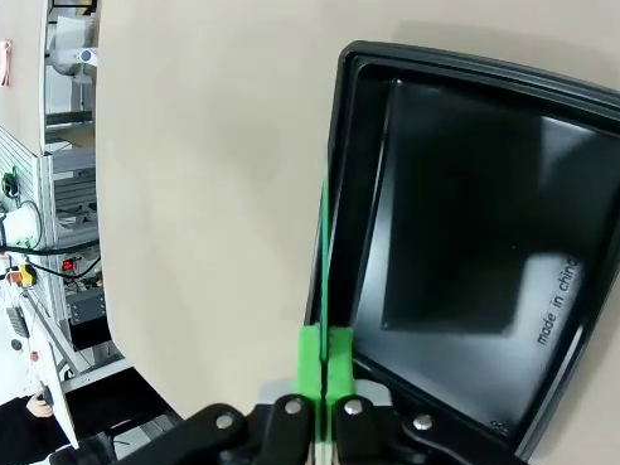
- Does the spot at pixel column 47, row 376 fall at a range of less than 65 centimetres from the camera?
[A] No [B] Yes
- [A] No
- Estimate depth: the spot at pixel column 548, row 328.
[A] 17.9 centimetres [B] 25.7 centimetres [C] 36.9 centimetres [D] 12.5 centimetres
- [A] 17.9 centimetres
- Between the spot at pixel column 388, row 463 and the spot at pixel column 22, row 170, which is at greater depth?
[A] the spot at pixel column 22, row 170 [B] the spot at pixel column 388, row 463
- [A] the spot at pixel column 22, row 170
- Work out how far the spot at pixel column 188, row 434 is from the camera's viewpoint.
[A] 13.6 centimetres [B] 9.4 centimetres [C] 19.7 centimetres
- [B] 9.4 centimetres
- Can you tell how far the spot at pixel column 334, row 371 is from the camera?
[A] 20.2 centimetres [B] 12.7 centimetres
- [B] 12.7 centimetres
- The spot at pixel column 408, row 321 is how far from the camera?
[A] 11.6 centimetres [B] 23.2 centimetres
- [B] 23.2 centimetres
